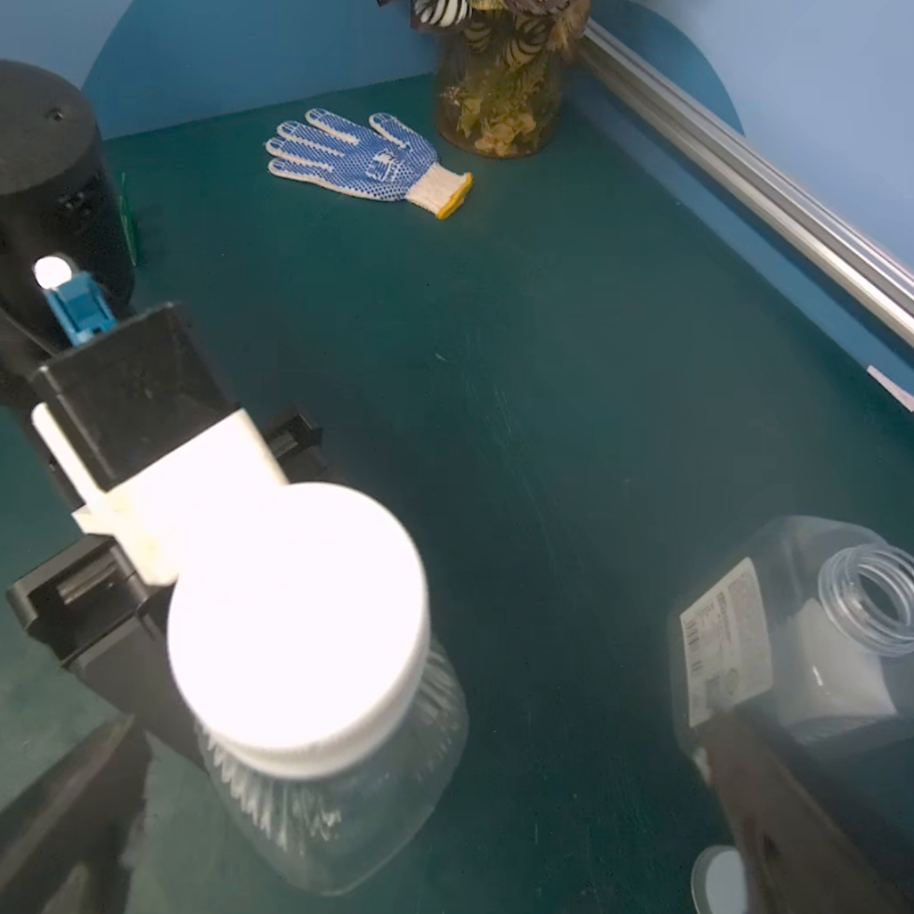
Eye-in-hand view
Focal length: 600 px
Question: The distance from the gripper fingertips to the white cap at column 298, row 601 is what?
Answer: My estimate: 3.6 cm.

